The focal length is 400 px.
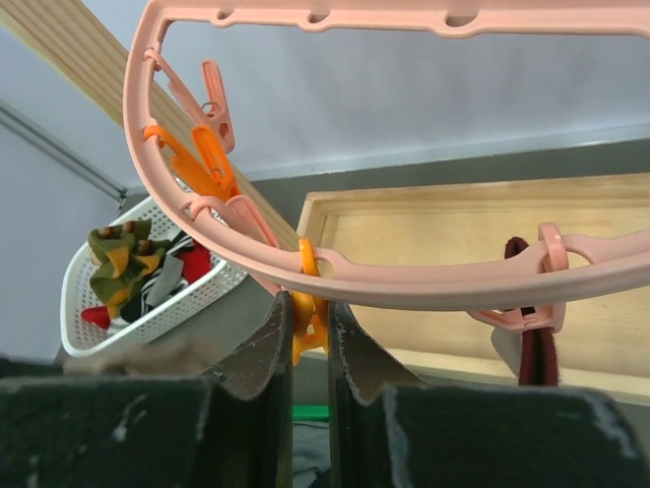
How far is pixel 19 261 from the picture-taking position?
0.768 metres

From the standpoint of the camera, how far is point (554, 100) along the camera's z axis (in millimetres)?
510

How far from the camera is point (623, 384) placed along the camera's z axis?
1.155 ft

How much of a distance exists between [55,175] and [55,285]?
0.231 m

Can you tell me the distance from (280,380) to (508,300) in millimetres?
61

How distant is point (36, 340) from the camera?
0.792 metres

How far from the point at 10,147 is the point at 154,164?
2.641 feet

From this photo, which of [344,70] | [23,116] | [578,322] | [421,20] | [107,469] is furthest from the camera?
[23,116]

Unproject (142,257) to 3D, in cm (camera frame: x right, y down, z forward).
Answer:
(-27.6, 1.6, 60.0)

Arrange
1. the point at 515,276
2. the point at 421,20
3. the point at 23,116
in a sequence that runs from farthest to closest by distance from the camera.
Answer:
the point at 23,116 > the point at 421,20 > the point at 515,276

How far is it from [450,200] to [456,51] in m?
0.182

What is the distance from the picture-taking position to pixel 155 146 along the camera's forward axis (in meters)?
0.177

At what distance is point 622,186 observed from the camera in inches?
17.08

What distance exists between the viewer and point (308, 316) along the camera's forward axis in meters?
0.130

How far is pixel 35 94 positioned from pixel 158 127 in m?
0.704

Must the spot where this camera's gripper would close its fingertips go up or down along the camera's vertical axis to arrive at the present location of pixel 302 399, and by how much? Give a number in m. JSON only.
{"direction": "down", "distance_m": 0.178}

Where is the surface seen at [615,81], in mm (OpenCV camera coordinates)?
(349, -198, 472)

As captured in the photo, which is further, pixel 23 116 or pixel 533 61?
pixel 23 116

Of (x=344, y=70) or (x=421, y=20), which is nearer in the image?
(x=421, y=20)

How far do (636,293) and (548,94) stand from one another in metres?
0.263

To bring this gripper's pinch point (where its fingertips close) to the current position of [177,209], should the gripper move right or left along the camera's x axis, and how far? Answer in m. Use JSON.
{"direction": "left", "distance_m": 0.052}

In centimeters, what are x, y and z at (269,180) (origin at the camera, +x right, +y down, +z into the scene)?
(-10.3, -12.4, 74.3)

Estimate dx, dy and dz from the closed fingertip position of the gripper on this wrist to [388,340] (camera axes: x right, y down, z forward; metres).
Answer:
(0.084, 0.097, 0.356)

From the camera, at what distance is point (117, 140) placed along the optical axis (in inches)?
30.68

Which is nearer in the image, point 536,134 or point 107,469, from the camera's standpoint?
point 107,469

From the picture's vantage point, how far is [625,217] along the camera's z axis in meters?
0.458

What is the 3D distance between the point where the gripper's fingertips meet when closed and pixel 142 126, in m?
0.117
